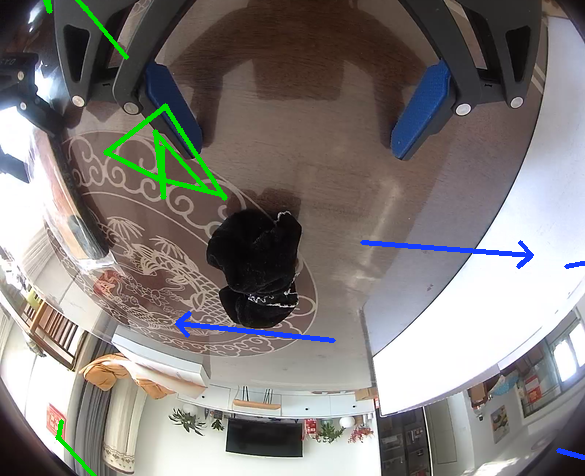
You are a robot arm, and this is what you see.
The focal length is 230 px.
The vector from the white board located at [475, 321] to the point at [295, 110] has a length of 21 centimeters.
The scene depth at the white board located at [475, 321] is 14 centimeters.
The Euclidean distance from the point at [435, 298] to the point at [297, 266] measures 16 centimeters.
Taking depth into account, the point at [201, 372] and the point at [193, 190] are 38 centimeters apart.
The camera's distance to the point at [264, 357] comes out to 28 centimeters.
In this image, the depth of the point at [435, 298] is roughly 20 centimeters.
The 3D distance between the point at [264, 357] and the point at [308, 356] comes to 7 centimeters.
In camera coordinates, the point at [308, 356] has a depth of 28 centimeters.
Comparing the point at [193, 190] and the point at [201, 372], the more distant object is the point at [201, 372].
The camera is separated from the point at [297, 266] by 17 centimeters.
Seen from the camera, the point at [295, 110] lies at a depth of 10 centimeters.
